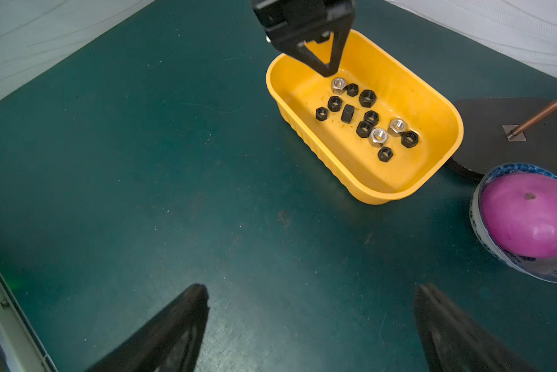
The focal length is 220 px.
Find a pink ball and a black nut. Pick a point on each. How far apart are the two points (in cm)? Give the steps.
Pink ball: pixel (534, 212), depth ~ 20.9 cm
Black nut: pixel (367, 98), depth ~ 35.1 cm
Offset across the image ~ 19.3 cm
Depth offset = 35.1 - 20.9 = 14.2 cm
Straight-line distance = sqrt(offset across the image**2 + depth offset**2) = sqrt(19.3**2 + 14.2**2) = 24.0 cm
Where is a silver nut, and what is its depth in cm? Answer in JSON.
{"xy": [378, 137], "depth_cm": 32.9}
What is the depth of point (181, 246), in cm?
27.3
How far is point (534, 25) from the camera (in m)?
0.362
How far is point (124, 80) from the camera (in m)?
0.386
